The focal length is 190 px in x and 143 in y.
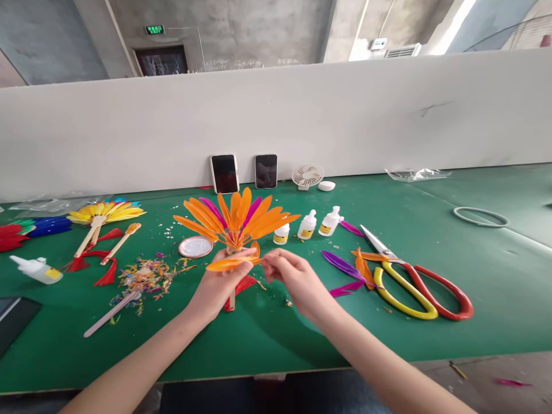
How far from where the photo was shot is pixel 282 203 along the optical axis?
0.589m

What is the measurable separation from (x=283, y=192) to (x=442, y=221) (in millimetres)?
401

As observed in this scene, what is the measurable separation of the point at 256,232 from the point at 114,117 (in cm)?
65.2

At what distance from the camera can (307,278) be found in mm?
243

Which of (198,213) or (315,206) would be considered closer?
(198,213)

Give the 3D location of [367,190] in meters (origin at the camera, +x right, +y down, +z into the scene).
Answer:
(0.292, -0.070, 0.710)

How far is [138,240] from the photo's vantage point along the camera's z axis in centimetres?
39.1

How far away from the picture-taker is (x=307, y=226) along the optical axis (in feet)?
1.365

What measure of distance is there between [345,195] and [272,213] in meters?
0.446

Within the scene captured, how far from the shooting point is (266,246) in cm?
41.6

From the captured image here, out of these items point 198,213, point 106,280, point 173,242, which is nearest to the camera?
point 198,213

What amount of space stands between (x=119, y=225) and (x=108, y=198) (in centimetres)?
22.0

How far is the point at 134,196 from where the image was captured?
0.563 m

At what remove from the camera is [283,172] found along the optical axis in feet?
2.413

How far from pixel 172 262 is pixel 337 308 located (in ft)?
0.988

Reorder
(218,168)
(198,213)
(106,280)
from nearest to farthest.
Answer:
1. (198,213)
2. (106,280)
3. (218,168)

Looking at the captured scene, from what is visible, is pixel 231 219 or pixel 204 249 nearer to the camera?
pixel 231 219

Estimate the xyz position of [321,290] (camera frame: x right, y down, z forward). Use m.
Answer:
(0.052, 0.131, 0.238)

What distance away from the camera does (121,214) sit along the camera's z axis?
1.473ft

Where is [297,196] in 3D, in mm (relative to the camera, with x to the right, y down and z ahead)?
(66, -47, 643)

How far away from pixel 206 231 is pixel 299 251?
0.224 m

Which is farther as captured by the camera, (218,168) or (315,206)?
(218,168)

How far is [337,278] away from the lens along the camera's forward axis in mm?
361
